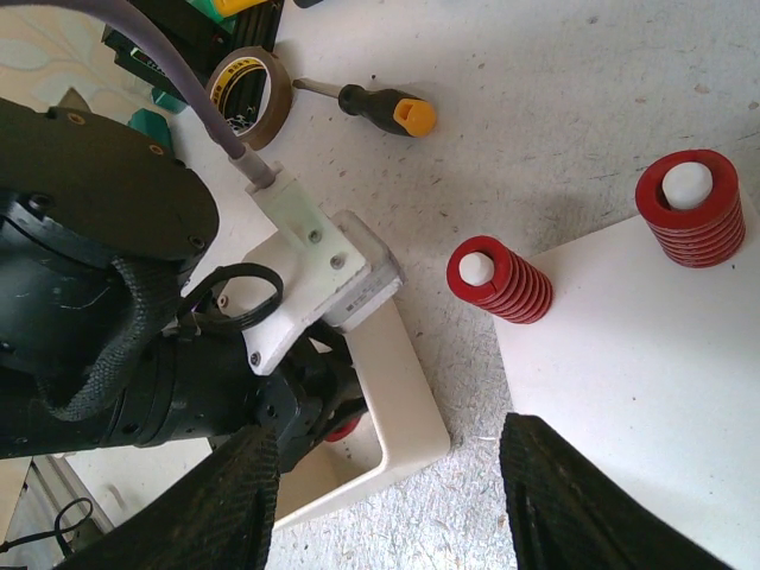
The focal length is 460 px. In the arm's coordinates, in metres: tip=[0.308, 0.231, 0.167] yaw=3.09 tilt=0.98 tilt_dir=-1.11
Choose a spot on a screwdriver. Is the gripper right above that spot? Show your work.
Screwdriver: pixel (397, 112)
Going straight down, the gripper lands at: (585, 445)
Gap right in the image: about -0.081 m
Gap up in the image: about 0.211 m
Image right, in the arm's axes = (cos(yaw), sin(yaw)) = (cos(3.09), sin(3.09)) = (-0.999, 0.052)
Image up, in the arm's axes = (-sin(yaw), cos(yaw)) = (-0.052, -0.999)
Move = gap right * image right + gap up * image up = -0.081 * (-0.999, 0.052) + 0.211 * (-0.052, -0.999) = (0.070, -0.215) m
New position = tip + move = (0.308, 0.231) + (0.070, -0.215) = (0.378, 0.016) m
Length of the move = sqrt(0.070^2 + (-0.215)^2) = 0.226 m
Lined up (within 0.02 m)? 0.226 >= 0.02, so no
